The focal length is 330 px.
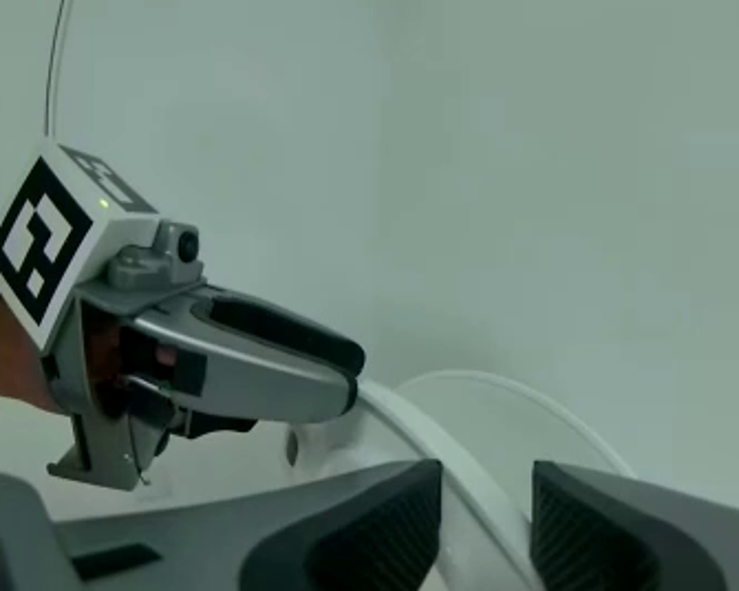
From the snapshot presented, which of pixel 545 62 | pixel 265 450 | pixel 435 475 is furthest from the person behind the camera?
pixel 265 450

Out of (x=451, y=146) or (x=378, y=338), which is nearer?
(x=451, y=146)

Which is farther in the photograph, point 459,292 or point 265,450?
point 265,450

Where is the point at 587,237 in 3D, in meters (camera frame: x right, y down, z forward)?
(0.284, -0.083, 0.374)

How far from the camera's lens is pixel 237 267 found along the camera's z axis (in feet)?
2.457

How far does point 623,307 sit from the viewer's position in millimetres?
332

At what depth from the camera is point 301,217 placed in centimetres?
79.3

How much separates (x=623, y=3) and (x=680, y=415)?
1.894ft

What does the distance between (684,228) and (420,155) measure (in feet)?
1.841

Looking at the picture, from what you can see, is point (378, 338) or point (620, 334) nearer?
point (620, 334)

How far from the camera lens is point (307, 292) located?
2.714 ft

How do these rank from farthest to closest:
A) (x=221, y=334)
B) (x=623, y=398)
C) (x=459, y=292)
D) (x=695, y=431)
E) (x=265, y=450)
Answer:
(x=265, y=450) → (x=459, y=292) → (x=623, y=398) → (x=695, y=431) → (x=221, y=334)

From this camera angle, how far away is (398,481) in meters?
0.088

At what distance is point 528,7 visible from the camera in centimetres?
43.0

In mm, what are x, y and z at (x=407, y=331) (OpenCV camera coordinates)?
(84, 84, 777)

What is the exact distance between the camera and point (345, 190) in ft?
2.716

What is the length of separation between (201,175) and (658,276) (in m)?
0.816

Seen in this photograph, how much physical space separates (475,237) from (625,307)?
297mm

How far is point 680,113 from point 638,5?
18.6cm

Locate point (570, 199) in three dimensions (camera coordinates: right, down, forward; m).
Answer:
(0.270, -0.140, 0.395)

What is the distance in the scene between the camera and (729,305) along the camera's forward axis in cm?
21.5

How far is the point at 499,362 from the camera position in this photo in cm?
53.1

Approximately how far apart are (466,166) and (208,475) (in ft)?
2.930
